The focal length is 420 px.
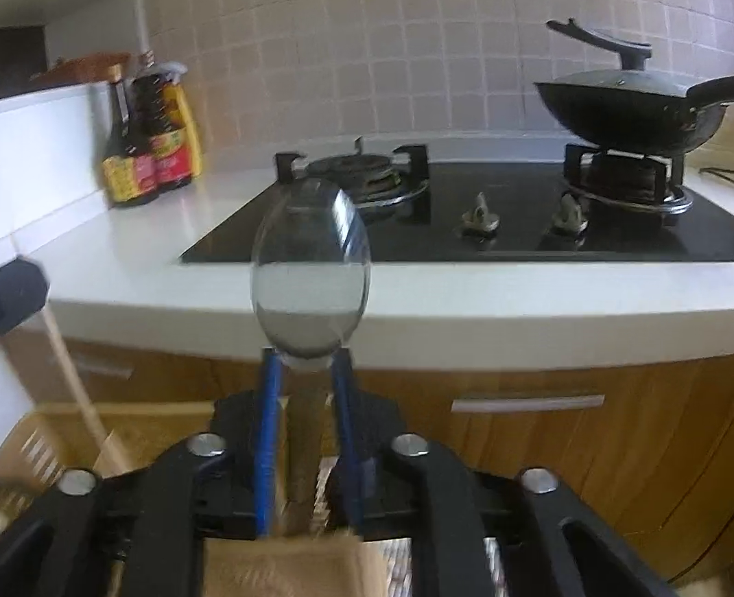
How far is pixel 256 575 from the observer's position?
0.443 feet

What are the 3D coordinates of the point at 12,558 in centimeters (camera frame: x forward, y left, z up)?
(3.8, 5.3, -4.3)

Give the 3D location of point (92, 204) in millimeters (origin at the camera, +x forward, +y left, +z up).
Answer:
(640, 498, 167)

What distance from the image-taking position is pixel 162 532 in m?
0.053

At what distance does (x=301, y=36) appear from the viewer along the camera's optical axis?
72.0 cm

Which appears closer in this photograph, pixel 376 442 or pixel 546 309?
pixel 376 442

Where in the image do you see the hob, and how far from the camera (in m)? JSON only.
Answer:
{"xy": [488, 229], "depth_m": 0.400}

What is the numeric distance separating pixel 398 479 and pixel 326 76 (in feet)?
2.738

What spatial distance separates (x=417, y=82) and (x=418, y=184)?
31.6cm

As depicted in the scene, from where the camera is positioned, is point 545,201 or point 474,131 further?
point 474,131

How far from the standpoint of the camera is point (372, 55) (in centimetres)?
72.6

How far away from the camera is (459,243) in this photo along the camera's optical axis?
0.401 metres

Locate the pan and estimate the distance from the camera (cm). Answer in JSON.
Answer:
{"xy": [632, 112], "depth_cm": 39.0}

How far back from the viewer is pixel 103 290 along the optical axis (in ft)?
1.224

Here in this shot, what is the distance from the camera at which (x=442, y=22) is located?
2.220 ft

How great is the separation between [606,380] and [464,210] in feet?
0.850

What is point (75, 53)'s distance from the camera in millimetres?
731

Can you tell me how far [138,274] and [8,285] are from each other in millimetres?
341

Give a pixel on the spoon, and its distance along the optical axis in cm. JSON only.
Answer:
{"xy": [311, 284], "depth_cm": 11.3}
